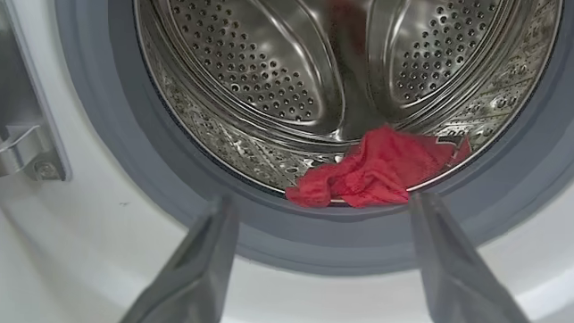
I'd like the distance from the camera to pixel (250, 45). I need it in millimeters. Leave out the unit. -> 663
How far does pixel (563, 75) lie from the point of view of this shot in millimeters? Leave out the unit. -> 276
What's the range from the camera to pixel (411, 128) in millimeters? Leave out the unit. -> 678
What's the distance from my viewpoint to pixel (322, 131) in millimeters? Leave out the unit. -> 715
What's the depth of pixel (486, 35) in this frame in millimeters? Leave out the unit. -> 627
Could you tell me how far apart pixel (353, 78) and pixel (247, 12) really are in millimeters? Leave out the unit. -> 182
